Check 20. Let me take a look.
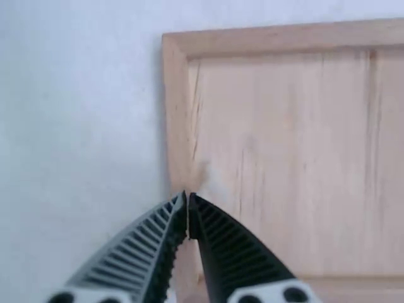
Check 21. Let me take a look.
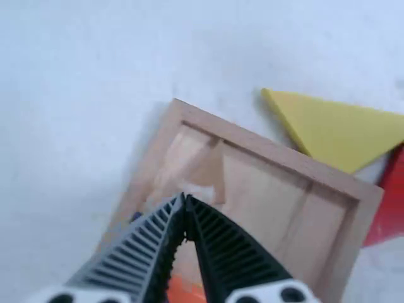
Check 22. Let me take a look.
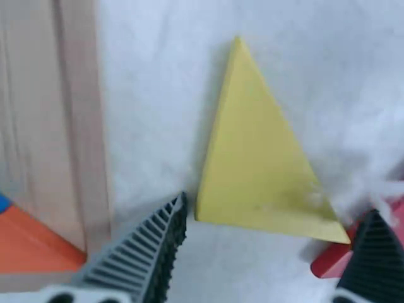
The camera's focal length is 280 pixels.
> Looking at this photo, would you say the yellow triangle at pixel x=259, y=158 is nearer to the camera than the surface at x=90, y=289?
no
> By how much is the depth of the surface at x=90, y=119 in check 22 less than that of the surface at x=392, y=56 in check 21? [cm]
7.7 cm
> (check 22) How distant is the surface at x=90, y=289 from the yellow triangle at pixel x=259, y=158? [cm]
6.8 cm
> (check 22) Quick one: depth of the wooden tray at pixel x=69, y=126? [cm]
10.3 cm
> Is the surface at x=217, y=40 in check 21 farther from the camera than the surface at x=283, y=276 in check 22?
yes
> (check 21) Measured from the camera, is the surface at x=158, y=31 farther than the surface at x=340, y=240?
yes
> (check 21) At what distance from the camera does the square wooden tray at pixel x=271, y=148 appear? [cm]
16.7 cm
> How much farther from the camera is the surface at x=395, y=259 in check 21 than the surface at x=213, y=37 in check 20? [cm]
2.5 cm
